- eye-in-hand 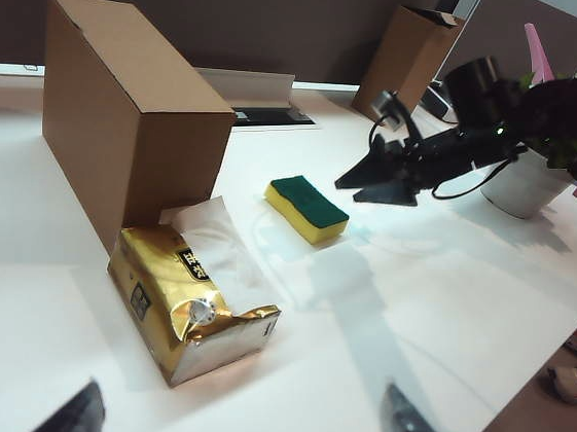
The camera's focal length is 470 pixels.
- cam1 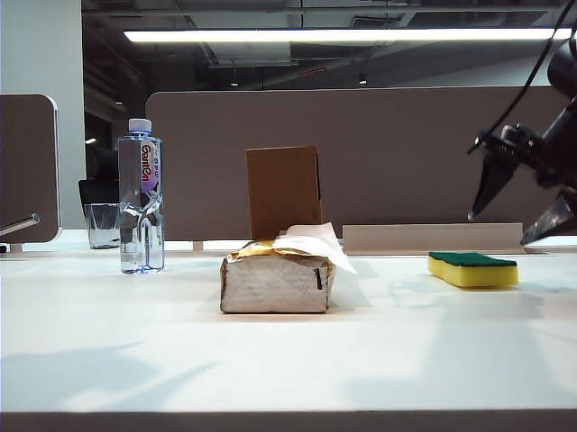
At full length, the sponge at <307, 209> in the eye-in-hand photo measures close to 11.5 cm.
